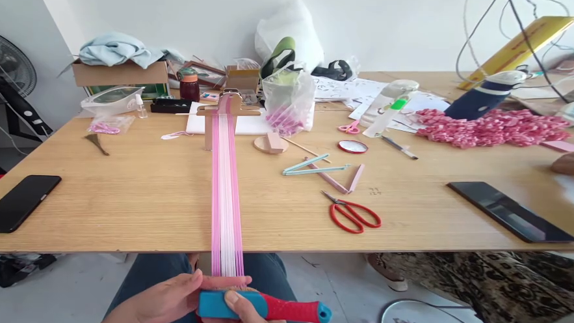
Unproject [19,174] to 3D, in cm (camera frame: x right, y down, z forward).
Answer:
(-59.5, 3.2, 28.1)

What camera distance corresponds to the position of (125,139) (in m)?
0.48

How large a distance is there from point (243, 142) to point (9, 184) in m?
0.59

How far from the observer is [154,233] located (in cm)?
29.1

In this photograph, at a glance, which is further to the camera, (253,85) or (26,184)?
(253,85)

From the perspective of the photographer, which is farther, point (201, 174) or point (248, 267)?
point (248, 267)

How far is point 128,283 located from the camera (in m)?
0.35

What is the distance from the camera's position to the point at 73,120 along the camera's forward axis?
496mm

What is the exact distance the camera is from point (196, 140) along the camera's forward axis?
55.6cm

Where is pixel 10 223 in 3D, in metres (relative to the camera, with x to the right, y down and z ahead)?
(-0.473, 0.144, 0.204)

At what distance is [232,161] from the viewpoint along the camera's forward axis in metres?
0.39

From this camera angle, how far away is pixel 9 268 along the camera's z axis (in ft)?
1.69

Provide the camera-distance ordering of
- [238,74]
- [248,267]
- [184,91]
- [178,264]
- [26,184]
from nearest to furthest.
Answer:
[26,184], [178,264], [248,267], [184,91], [238,74]

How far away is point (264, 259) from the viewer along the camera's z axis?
53.9 cm

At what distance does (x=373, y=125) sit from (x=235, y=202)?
22.80 inches

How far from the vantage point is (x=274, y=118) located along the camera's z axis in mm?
654

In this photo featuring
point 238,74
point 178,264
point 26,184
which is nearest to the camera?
point 26,184

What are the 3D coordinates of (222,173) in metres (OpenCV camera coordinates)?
(-0.114, 0.028, 0.368)

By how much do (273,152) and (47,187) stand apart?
0.54 metres

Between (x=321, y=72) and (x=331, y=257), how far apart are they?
1.18 m

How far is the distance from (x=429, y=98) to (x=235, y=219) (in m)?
1.08

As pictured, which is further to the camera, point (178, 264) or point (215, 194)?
point (178, 264)

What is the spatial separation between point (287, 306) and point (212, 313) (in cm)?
9.3
